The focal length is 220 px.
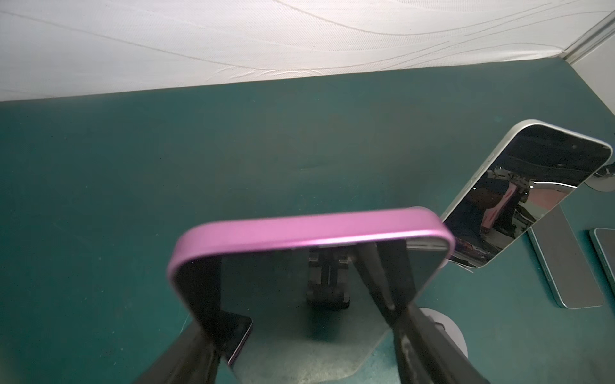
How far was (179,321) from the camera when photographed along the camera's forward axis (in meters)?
0.224

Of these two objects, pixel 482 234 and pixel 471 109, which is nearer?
pixel 482 234

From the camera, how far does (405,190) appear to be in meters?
0.319

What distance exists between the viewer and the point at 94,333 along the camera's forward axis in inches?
8.31

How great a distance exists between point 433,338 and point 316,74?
1.287 feet

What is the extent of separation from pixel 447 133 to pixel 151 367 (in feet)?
1.464

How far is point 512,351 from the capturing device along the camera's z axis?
25.8 cm

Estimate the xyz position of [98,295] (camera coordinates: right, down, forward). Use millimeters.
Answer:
(-213, 107, 223)

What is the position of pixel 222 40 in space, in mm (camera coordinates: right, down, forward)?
(-115, -189, 301)

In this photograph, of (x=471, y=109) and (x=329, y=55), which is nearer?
(x=329, y=55)

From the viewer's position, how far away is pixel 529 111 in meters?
0.425

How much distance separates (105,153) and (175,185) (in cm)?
10.0

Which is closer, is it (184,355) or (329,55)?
(184,355)

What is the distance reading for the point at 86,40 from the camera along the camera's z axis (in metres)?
0.257

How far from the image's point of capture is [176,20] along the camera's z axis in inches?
10.47

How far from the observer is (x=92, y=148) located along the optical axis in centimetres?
27.7

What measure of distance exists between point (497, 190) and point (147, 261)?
0.353m

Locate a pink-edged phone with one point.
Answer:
[312,233]
